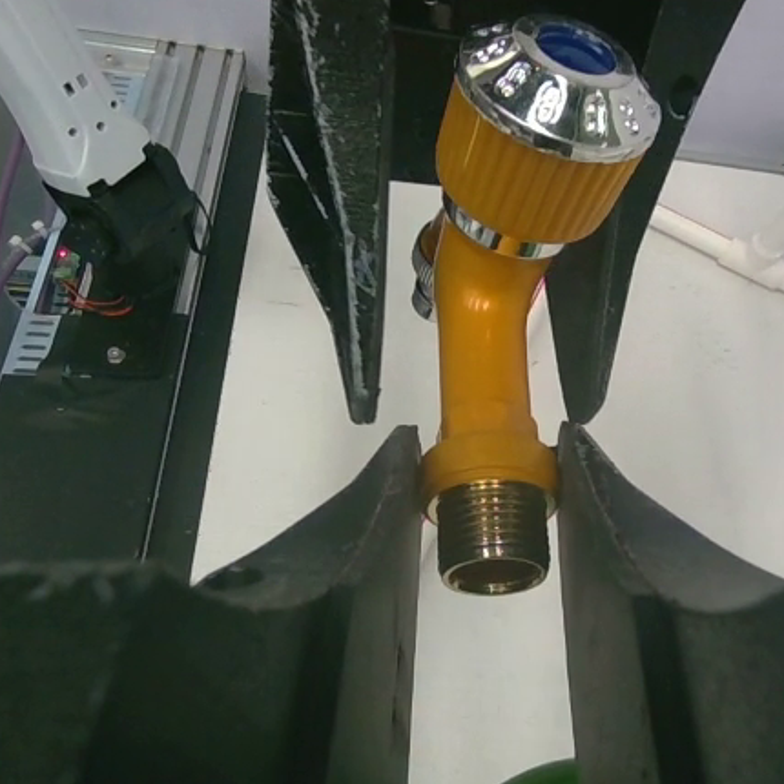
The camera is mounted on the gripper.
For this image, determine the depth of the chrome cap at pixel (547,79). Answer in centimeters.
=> ~12.0cm.
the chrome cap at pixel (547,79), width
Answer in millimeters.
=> ~37mm.
